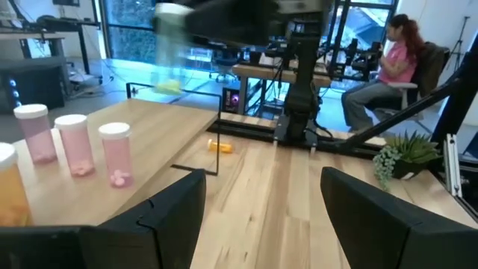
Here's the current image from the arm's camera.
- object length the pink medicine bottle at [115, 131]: 0.064 meters
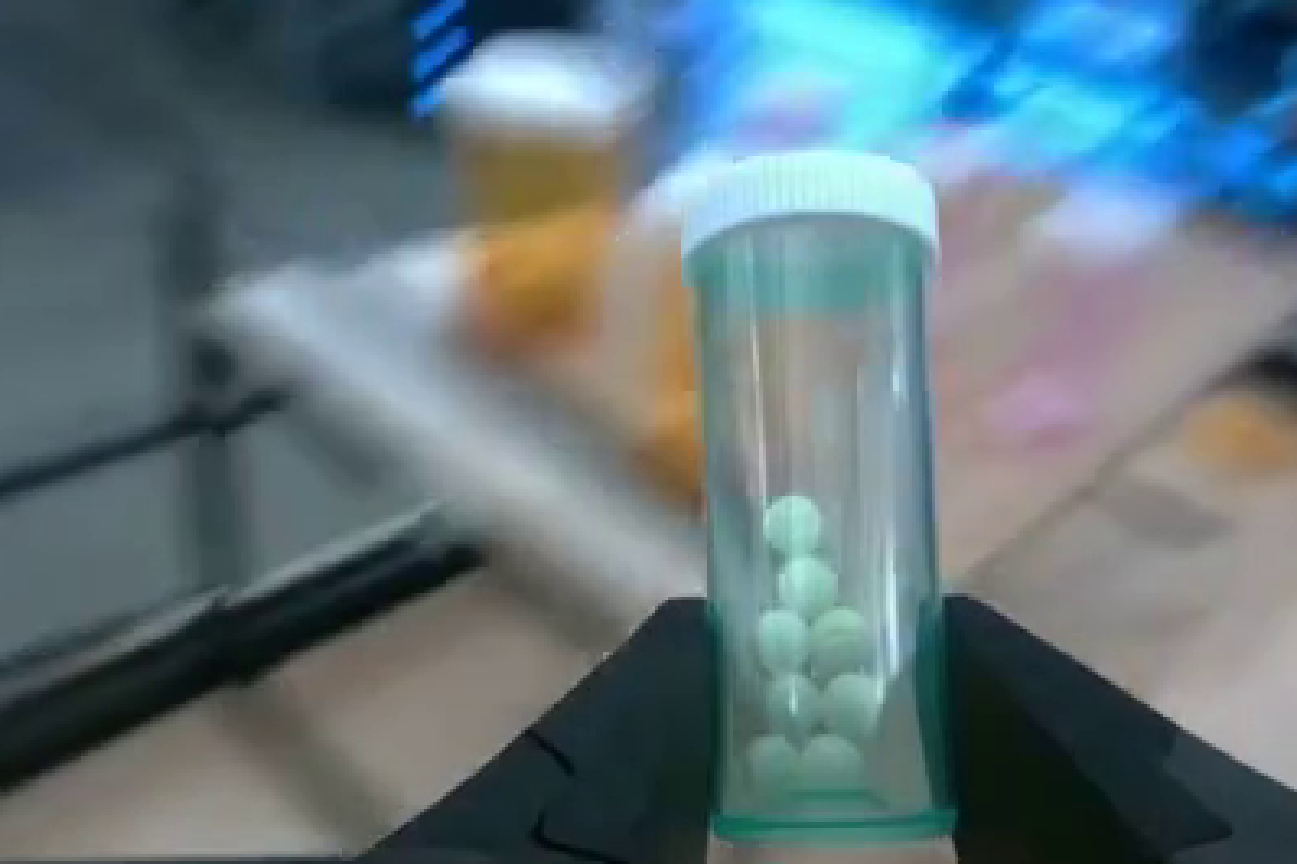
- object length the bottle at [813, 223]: 0.063 meters
